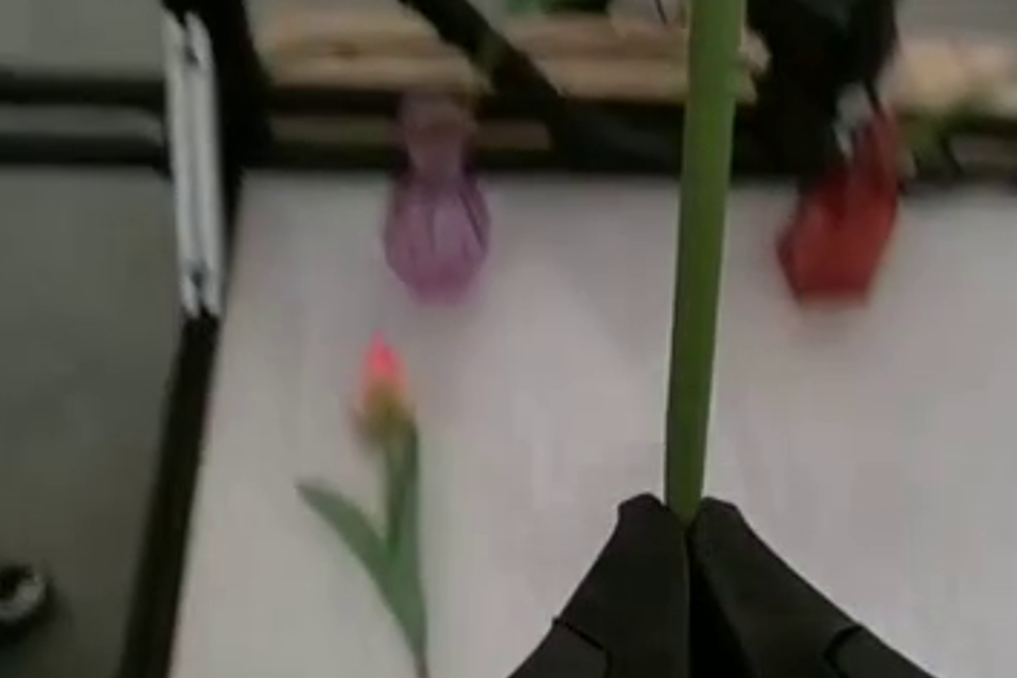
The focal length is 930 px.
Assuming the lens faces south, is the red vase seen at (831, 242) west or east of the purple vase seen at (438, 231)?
west
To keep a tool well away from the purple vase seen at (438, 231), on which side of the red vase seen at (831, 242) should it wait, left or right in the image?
right
